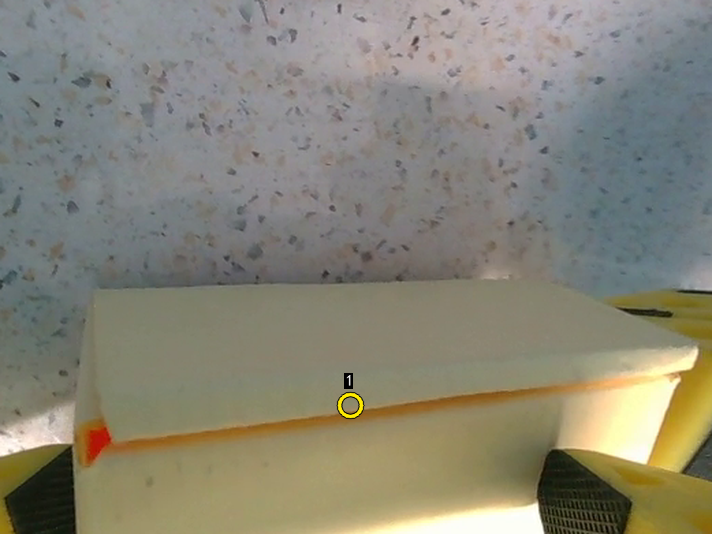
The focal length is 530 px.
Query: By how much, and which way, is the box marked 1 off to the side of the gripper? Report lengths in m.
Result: 0.004 meters to the right
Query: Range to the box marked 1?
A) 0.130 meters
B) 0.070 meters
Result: B)
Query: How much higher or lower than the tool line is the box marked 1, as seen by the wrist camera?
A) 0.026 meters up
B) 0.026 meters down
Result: A)
